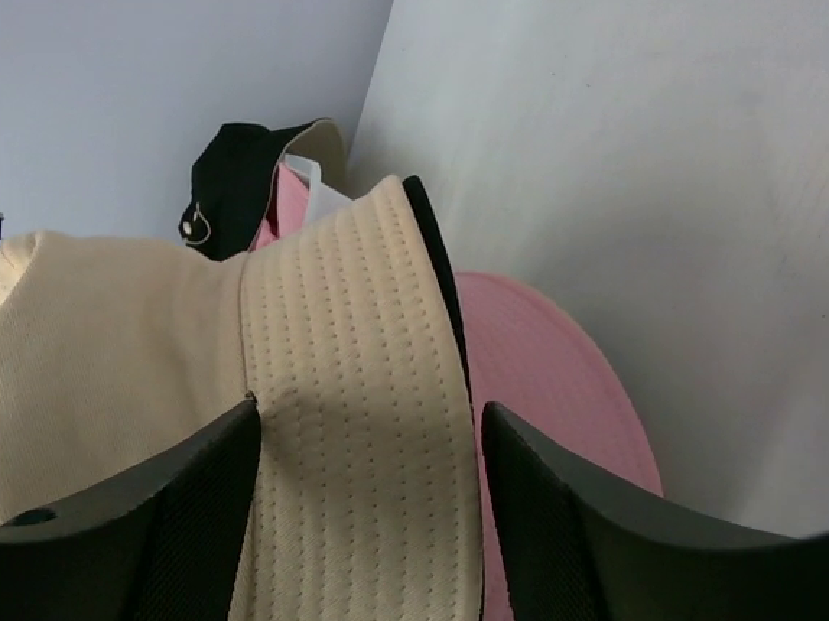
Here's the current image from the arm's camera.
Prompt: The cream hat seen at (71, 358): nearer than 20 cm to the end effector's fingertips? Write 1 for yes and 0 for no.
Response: 1

